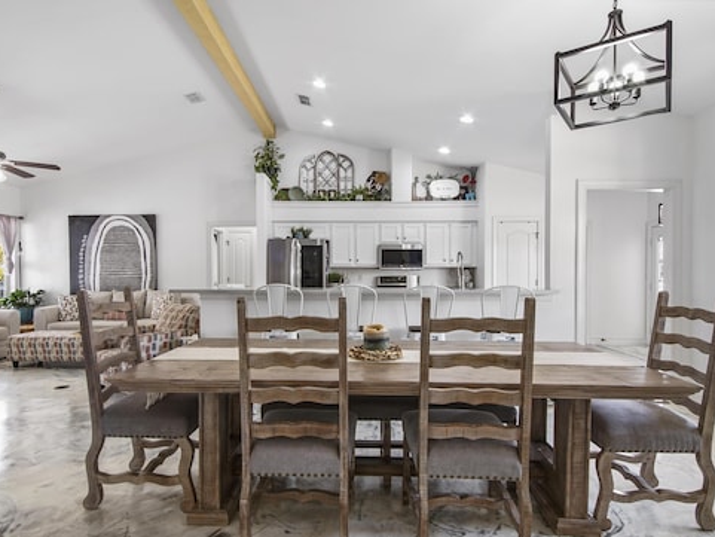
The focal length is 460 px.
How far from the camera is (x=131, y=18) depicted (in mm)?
3701

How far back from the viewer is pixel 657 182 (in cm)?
405

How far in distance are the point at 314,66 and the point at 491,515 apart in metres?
3.85

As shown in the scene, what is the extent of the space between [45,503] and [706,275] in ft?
15.8

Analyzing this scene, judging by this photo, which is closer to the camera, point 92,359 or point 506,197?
point 92,359

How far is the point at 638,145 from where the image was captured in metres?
4.06

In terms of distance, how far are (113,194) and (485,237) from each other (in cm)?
564

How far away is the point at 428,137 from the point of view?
5.70 m

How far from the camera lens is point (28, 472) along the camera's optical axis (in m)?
2.58

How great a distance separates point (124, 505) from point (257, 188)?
4686mm

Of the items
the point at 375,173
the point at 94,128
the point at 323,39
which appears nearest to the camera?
the point at 323,39

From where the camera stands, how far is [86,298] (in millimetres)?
2018

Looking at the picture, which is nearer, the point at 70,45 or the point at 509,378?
the point at 509,378

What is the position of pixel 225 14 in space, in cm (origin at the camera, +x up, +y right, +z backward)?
(202, -105, -364)

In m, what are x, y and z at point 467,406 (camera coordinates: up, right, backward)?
(-0.72, 0.57, -2.42)

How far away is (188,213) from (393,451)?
5453mm

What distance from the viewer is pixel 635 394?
1766 millimetres

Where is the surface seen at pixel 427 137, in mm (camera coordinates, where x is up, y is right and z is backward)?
(1622, 863, -5719)

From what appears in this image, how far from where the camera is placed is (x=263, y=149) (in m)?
6.88

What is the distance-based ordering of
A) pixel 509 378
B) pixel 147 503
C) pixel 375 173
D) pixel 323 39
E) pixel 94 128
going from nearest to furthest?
pixel 509 378 → pixel 147 503 → pixel 323 39 → pixel 94 128 → pixel 375 173

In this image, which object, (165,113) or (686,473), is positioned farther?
(165,113)

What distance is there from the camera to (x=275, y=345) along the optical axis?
254 centimetres

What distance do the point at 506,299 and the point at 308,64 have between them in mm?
2774
